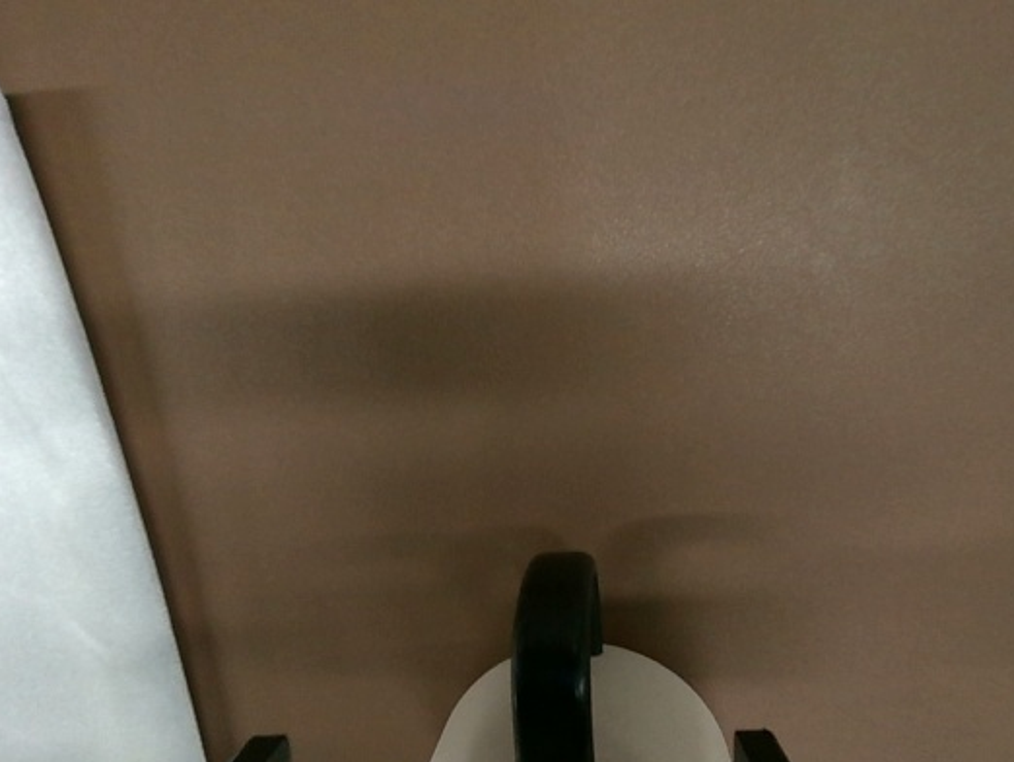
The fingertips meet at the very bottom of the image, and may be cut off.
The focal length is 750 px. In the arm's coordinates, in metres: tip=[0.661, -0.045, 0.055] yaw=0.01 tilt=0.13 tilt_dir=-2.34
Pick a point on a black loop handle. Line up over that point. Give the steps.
Black loop handle: at (560, 665)
Where the gripper would land: (514, 743)
Error right in the picture ≈ 0.011 m
Error up in the picture ≈ 0.023 m
Picture right, in the arm's axes = (cos(yaw), sin(yaw)) = (cos(0.01), sin(0.01)) = (1.000, 0.010)
Picture up, in the arm's axes = (-sin(yaw), cos(yaw)) = (-0.010, 1.000)
Move = error right * picture right + error up * picture up = 0.011 * (1.000, 0.010) + 0.023 * (-0.010, 1.000) = (0.011, 0.023) m
New position = tip + move = (0.661, -0.045) + (0.011, 0.023) = (0.672, -0.022) m
Distance to move = sqrt(0.011^2 + 0.023^2) = 0.025 m
Already lined up (within 0.02 m)? 0.025 >= 0.02, so no
